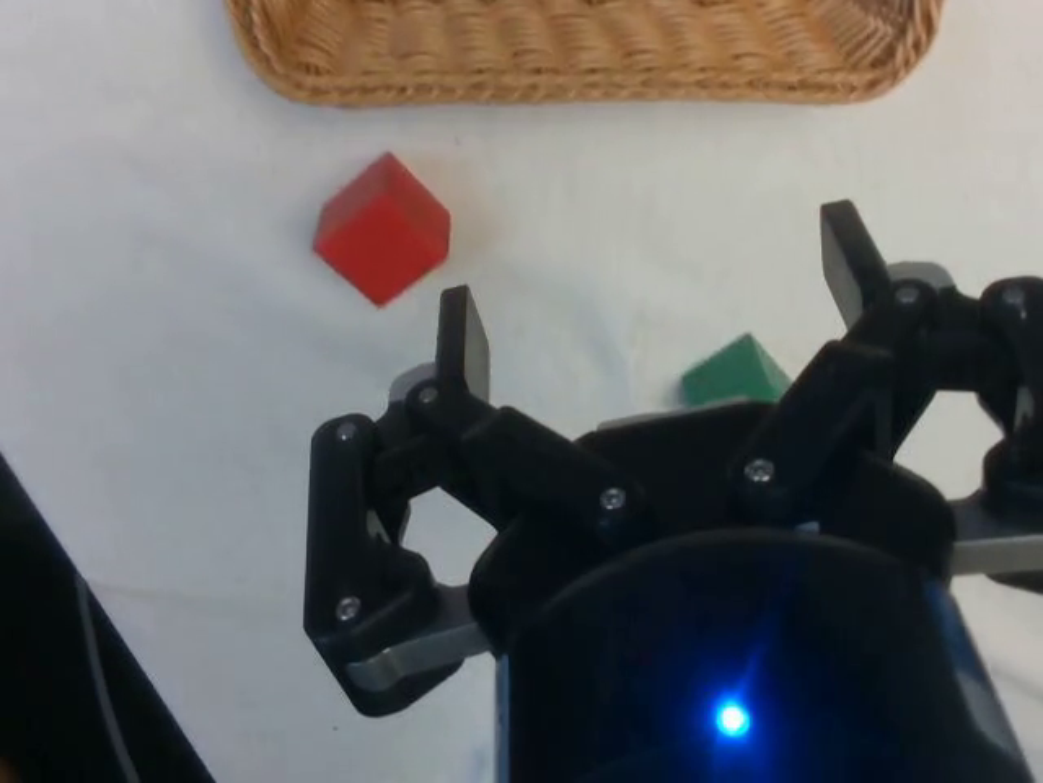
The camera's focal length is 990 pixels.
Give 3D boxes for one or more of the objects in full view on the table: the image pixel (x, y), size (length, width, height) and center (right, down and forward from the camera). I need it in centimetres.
1. red cube: [383, 230]; [5.1, 5.1, 5.0]; [-7.1, -8.8, 51.5] cm

